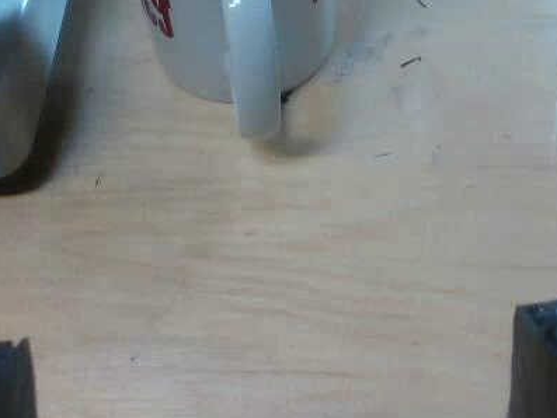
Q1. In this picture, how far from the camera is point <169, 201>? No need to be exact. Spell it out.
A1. three hundred thirty-six millimetres

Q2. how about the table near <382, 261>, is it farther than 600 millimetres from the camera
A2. no

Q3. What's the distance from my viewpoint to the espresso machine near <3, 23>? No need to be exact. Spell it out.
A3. three hundred twenty-six millimetres

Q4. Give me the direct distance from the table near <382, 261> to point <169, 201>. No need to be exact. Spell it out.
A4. eighty-seven millimetres

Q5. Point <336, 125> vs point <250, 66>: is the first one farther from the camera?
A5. yes

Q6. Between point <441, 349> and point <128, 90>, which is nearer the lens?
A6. point <441, 349>

